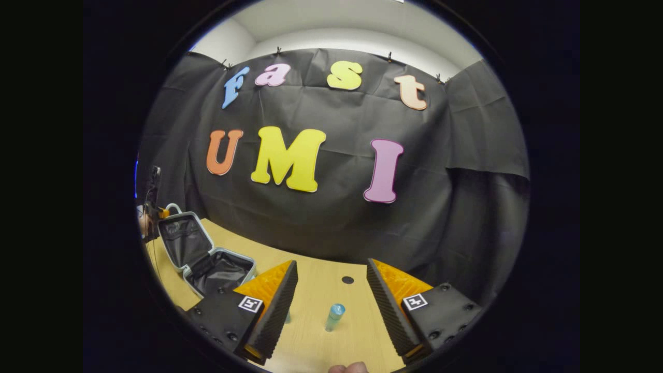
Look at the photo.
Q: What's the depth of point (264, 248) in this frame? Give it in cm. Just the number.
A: 73.7
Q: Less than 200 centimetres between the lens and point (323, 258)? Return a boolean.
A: True
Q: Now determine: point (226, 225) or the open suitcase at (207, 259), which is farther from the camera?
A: point (226, 225)
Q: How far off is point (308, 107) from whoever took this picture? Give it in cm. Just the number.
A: 70.9
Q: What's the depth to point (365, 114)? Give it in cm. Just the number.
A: 69.9
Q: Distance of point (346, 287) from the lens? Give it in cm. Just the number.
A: 55.0
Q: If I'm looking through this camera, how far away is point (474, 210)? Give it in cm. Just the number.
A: 58.6
